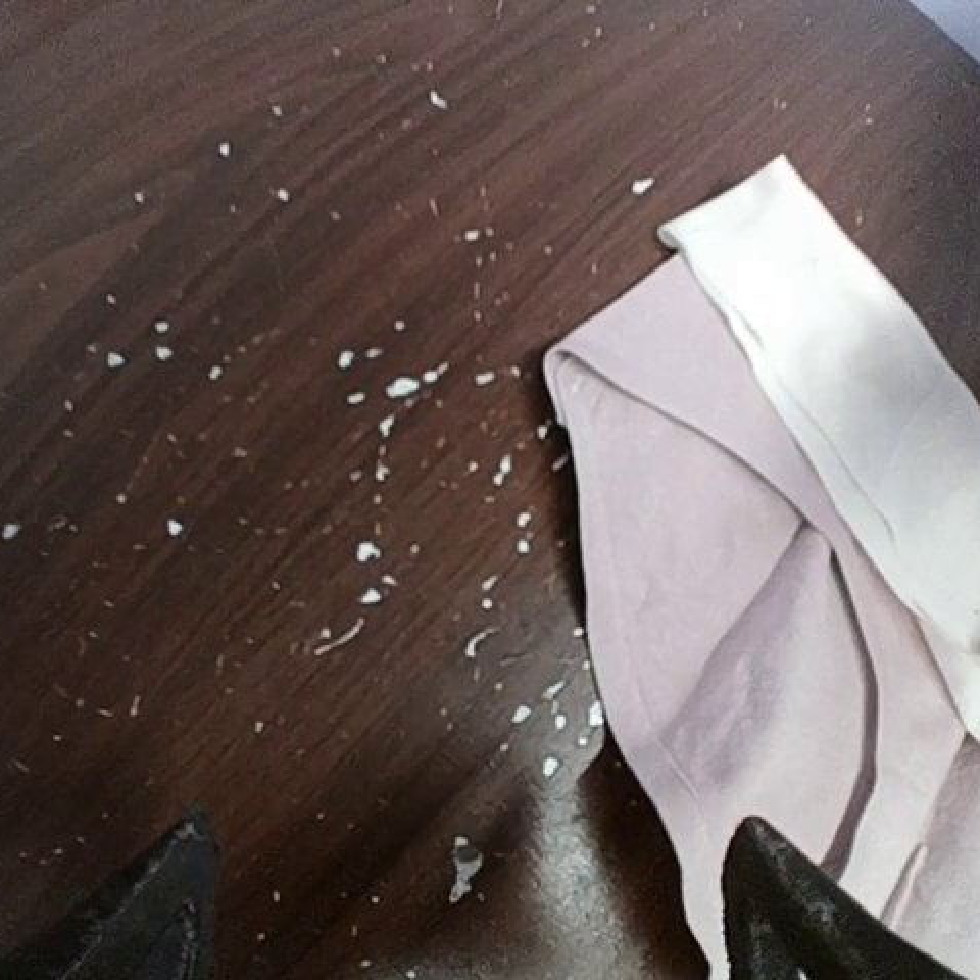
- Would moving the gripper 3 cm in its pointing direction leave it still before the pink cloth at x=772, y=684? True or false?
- True.
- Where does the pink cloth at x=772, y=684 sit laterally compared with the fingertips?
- Right 7.5 cm.
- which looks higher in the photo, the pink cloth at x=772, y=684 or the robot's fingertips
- The pink cloth at x=772, y=684.
